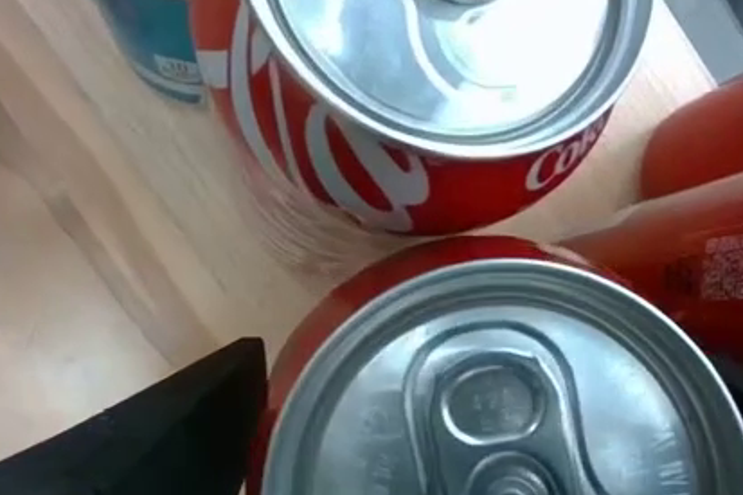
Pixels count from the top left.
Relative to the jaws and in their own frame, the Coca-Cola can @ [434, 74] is 1 cm to the left, 5 cm up and 3 cm back.
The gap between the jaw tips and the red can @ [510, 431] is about 4 cm.
